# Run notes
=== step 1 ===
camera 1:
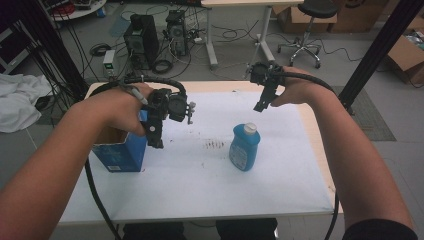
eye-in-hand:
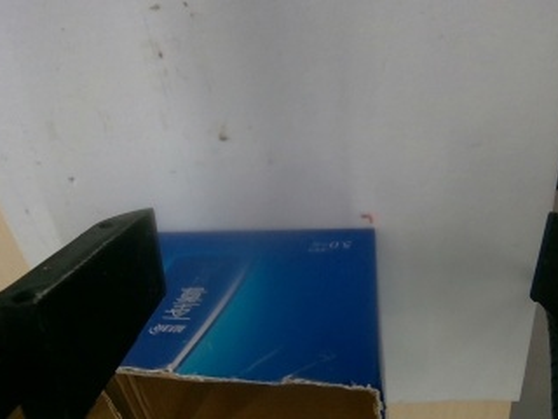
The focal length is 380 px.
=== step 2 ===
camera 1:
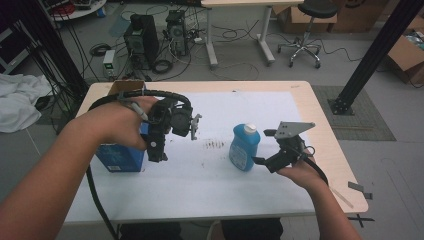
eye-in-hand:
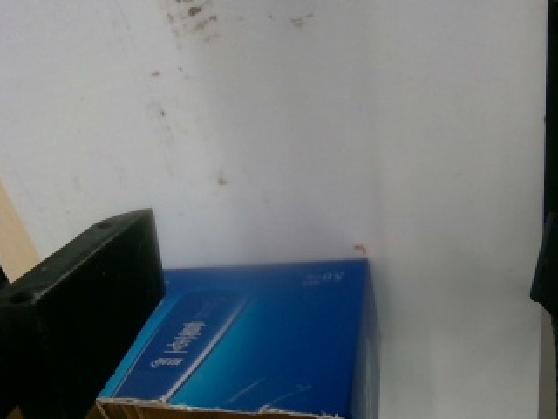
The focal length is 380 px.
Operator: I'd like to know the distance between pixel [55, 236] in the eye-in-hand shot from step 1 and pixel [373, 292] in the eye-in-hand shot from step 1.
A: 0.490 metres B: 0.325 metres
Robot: B
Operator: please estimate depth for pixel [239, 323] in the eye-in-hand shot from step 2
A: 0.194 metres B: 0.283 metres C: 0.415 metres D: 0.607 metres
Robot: B
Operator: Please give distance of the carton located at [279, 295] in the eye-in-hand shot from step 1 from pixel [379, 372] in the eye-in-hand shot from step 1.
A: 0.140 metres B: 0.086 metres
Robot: B
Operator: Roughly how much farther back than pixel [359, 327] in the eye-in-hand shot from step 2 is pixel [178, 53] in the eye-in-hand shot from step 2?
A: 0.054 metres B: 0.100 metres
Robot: A
